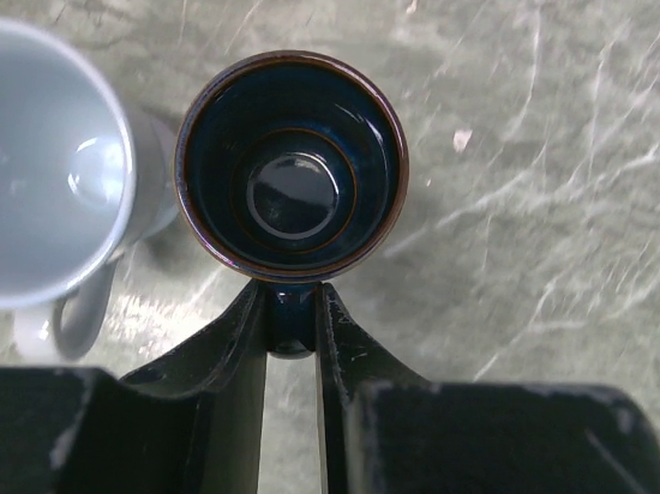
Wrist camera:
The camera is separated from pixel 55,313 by 15.2 cm.
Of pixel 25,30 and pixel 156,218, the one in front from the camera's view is pixel 25,30.
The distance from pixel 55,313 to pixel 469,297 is 18.5 cm.
